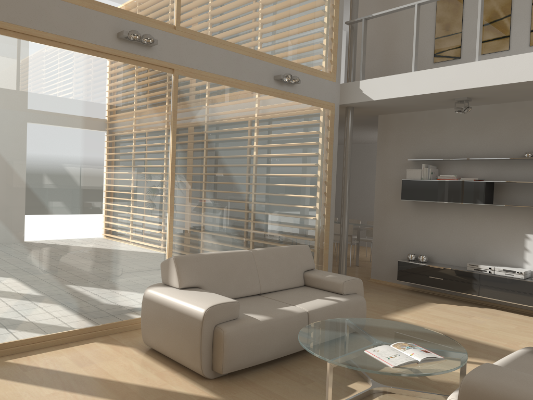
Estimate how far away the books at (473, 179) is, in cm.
623.2
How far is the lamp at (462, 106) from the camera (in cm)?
591.1
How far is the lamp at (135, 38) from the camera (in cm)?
438.0
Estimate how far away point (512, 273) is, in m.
5.849
